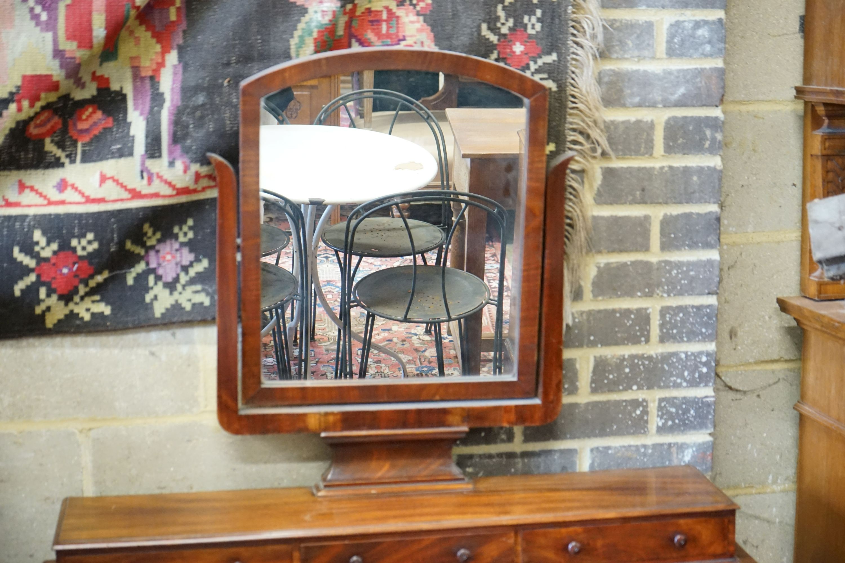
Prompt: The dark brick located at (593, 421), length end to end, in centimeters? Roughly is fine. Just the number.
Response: 21

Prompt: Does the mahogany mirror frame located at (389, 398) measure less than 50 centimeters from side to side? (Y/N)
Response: N.

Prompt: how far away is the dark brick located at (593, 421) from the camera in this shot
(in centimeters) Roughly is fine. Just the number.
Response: 225

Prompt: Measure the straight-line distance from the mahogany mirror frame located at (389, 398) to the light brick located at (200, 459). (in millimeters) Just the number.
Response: 337

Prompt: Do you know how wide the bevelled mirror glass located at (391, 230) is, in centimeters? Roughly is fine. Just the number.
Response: 41

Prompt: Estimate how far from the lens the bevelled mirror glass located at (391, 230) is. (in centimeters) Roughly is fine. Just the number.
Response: 205

